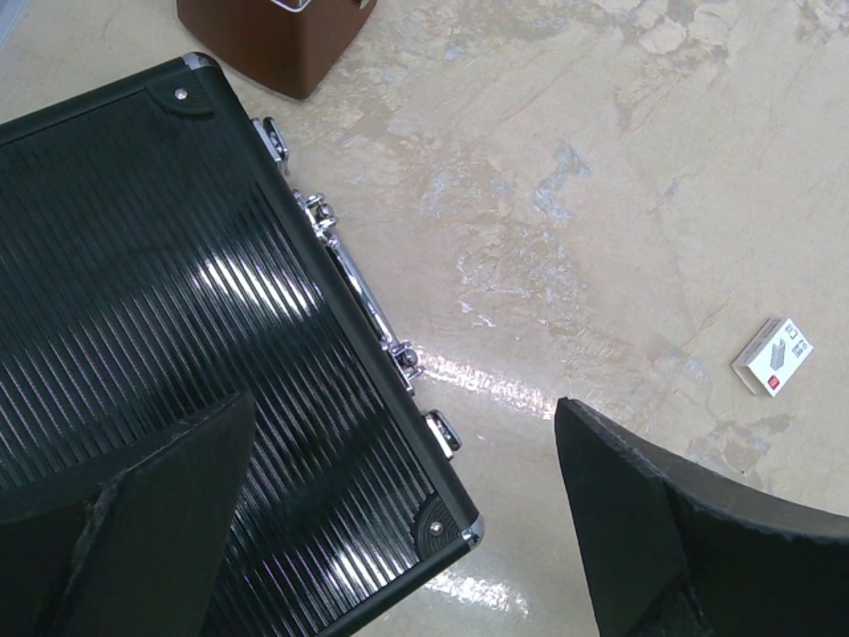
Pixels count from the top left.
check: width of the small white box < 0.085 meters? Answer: yes
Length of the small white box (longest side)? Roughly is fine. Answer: roughly 0.06 meters
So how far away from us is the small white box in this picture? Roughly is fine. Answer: roughly 0.36 meters
